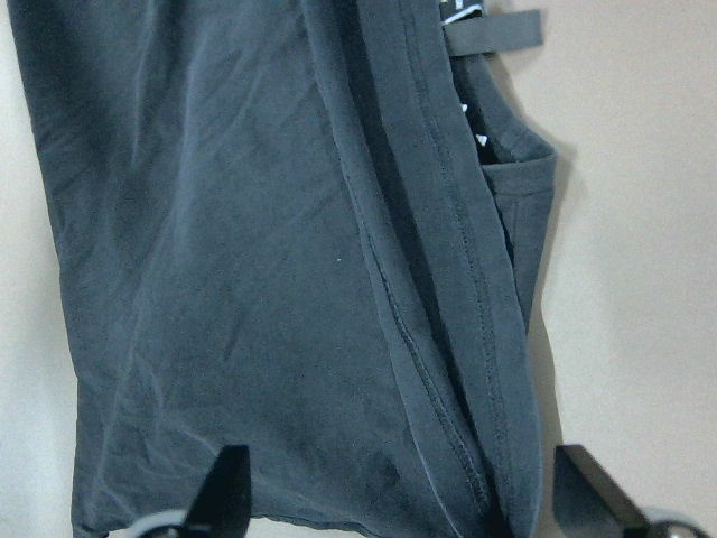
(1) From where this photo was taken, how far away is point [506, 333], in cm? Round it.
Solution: 25cm.
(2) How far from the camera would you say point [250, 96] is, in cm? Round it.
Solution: 31cm.
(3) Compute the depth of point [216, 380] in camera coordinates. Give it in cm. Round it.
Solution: 33cm.
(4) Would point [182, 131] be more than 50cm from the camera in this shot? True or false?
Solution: False.
